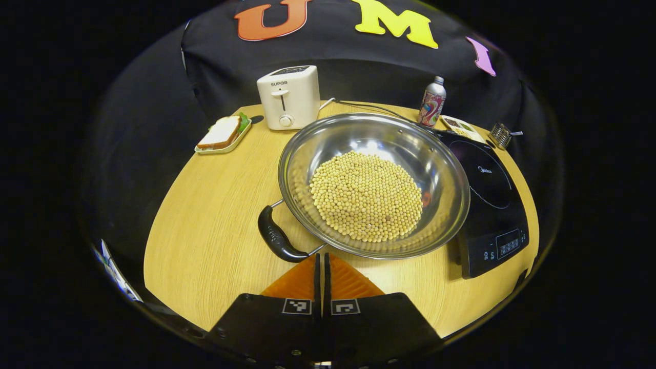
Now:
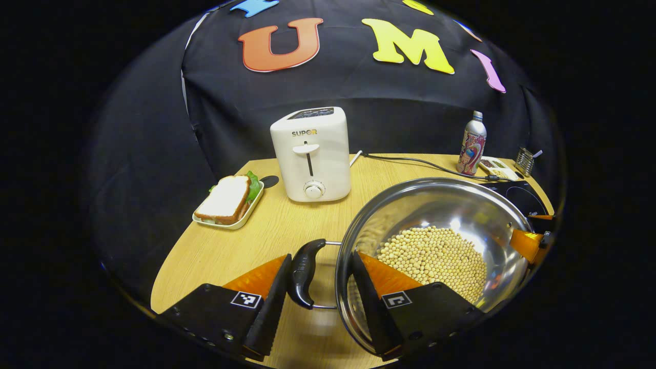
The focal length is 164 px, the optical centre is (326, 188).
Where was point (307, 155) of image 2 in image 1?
[281, 96]
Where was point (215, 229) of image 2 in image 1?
[212, 155]
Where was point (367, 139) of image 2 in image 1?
[342, 91]
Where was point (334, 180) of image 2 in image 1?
[302, 114]
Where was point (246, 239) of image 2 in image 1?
[235, 157]
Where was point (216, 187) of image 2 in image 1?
[213, 126]
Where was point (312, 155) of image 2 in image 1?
[284, 96]
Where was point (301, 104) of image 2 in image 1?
[286, 64]
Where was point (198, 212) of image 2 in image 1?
[199, 144]
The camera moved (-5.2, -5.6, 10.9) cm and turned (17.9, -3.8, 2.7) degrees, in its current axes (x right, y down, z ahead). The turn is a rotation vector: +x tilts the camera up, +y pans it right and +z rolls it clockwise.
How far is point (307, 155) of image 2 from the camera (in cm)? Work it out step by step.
Match in image 1: (281, 96)
Lens distortion: too large to triangulate
Depth by eye ≈ 22.2 cm
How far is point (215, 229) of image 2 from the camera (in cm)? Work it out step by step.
Match in image 1: (212, 155)
Lens distortion: too large to triangulate
Depth by eye ≈ 24.1 cm
